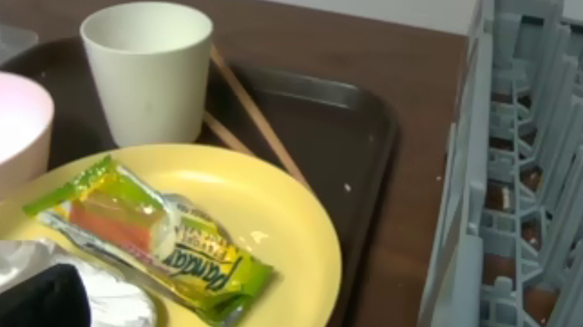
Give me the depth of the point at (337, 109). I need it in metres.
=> Around 0.457 metres.
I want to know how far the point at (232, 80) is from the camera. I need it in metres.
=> Somewhere near 0.455 metres.
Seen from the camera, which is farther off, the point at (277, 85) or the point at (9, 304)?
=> The point at (277, 85) is farther.
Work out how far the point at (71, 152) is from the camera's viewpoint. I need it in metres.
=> The depth is 0.397 metres.
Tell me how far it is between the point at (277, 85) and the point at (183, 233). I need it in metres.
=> They're about 0.184 metres apart.
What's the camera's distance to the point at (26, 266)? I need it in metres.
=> I'd estimate 0.276 metres.
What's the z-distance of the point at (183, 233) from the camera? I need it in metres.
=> Somewhere near 0.326 metres.
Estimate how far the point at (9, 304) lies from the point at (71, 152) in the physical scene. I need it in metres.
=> Roughly 0.330 metres in a straight line.
